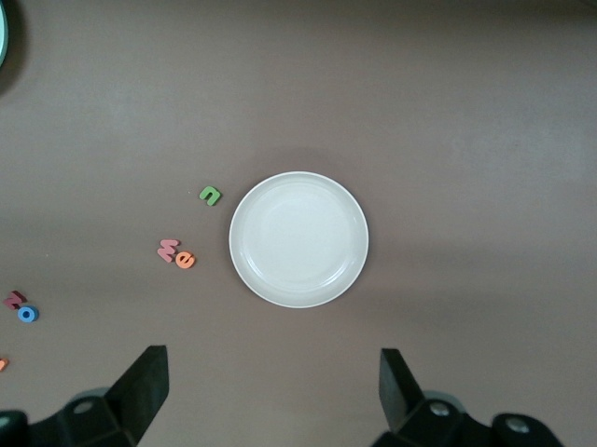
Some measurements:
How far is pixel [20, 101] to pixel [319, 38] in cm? 43.1
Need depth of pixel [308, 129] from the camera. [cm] 51.5
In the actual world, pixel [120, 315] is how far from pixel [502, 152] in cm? 62.4
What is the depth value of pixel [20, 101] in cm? 50.8
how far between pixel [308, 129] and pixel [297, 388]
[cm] 40.3
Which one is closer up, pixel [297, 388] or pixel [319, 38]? pixel [319, 38]
